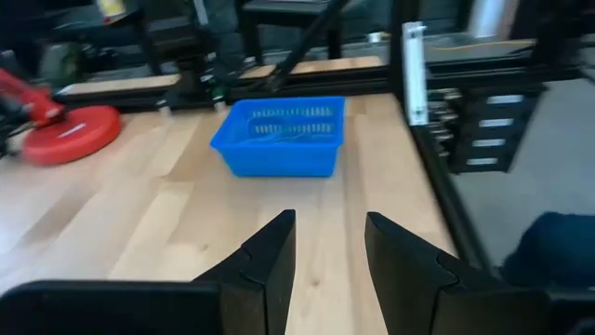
**In this image, is the spot at pixel <431, 288> over 10 centimetres away from the camera?
1. No 2. Yes**
1.

**If I drew a straight line from the spot at pixel <445, 278> to the spot at pixel <49, 262>, how long would it be?
1. 21 centimetres 2. 11 centimetres 3. 6 centimetres 4. 40 centimetres**
4.

**How far is the spot at pixel <49, 262> from me, looking through this camera?
1. 142 centimetres 2. 15 centimetres 3. 32 centimetres 4. 67 centimetres**
3.

